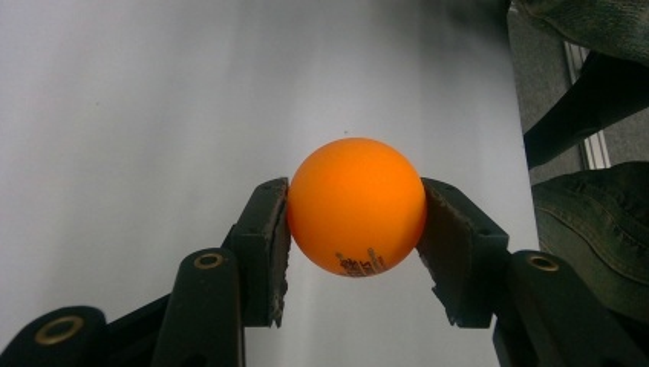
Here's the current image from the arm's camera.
Which is further into the scene, the surface at column 470, row 239 or the surface at column 443, row 179?
the surface at column 443, row 179

Could you estimate how far the surface at column 395, row 43 is from the camera? A rough figure will do.
224 mm

depth of the surface at column 288, row 107
A rough figure will do.
197 mm

What's the spatial distance between the surface at column 395, row 43 and the surface at column 536, row 248? A rough figure will do.
159 mm

Is the camera closer to the surface at column 389, row 350 than to the surface at column 536, row 248? Answer yes or no.
yes

Can you tell how far the surface at column 397, row 115 is from the camera? A rough figure will do.
209 mm

Estimate the real-world distance between the surface at column 389, row 350 and the surface at column 443, row 179. A rough figure will do.
102 mm

